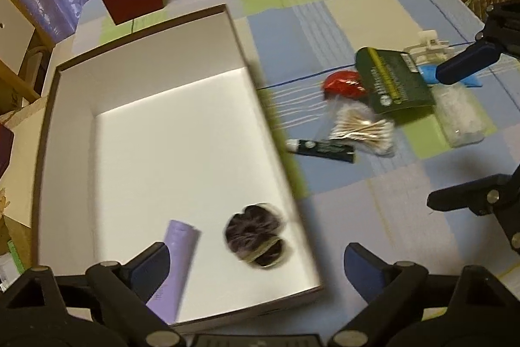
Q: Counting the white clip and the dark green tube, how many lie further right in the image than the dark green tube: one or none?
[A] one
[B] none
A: A
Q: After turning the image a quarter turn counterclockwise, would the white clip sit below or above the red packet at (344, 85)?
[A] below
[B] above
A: B
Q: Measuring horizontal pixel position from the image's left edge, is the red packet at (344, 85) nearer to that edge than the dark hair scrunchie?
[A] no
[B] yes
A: A
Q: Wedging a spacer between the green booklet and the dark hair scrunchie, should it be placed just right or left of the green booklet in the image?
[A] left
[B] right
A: A
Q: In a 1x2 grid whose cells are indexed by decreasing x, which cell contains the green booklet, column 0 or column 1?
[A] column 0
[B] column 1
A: A
